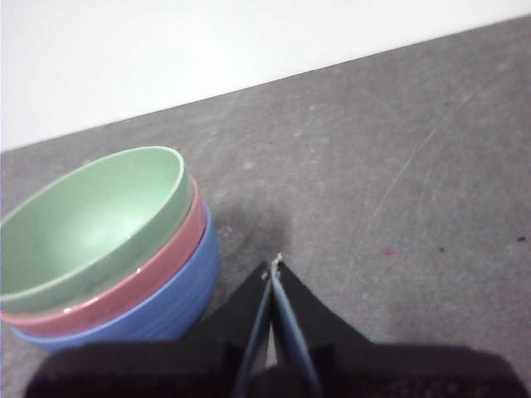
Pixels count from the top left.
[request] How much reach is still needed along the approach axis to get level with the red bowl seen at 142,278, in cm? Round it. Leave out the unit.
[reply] 7
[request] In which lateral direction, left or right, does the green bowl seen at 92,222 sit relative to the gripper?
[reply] left
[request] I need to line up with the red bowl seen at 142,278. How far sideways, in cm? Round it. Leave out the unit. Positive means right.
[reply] -7
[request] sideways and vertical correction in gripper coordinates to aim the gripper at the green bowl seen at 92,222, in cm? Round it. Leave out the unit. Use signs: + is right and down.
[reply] -15, 6
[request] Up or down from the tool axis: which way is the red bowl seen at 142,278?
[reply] down
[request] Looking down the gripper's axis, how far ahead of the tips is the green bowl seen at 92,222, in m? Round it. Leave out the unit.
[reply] 0.17
